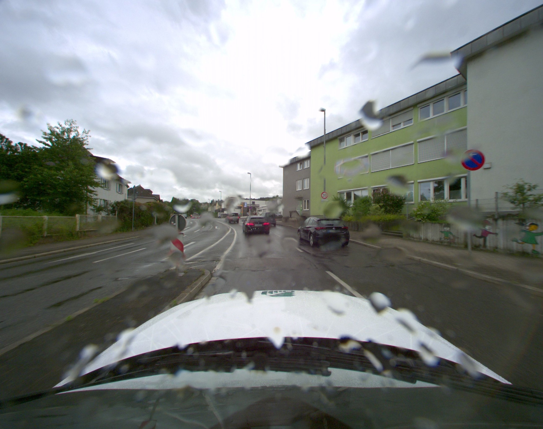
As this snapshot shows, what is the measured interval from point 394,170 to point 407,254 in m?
13.4

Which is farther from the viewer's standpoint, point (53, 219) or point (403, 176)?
point (403, 176)

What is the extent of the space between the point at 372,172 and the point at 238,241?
48.5 feet

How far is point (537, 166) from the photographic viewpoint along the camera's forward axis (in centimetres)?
965

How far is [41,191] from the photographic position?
14.3m

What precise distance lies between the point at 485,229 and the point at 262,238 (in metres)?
11.2

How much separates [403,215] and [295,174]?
19.2 metres

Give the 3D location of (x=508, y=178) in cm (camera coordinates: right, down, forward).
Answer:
(1199, -174, 1044)

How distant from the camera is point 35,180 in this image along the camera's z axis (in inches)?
543

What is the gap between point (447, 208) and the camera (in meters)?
13.2

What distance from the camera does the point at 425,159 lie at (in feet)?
52.0

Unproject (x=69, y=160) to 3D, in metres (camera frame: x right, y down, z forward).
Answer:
(-15.35, -3.92, 15.18)

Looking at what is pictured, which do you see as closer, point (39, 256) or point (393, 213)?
point (39, 256)

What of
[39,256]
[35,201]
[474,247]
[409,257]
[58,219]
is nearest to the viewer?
[409,257]

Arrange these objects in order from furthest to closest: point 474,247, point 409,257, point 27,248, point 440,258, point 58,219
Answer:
1. point 58,219
2. point 27,248
3. point 474,247
4. point 409,257
5. point 440,258

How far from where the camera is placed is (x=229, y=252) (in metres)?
8.53

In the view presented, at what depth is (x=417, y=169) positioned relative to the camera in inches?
640

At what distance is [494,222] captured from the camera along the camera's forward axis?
7.23 metres

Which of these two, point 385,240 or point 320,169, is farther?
point 320,169

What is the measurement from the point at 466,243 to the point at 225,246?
1033cm

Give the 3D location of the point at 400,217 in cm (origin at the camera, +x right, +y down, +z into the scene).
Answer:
(877, 30, 1421)

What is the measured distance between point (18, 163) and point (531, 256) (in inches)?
1053

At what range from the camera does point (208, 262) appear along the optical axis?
16.3ft
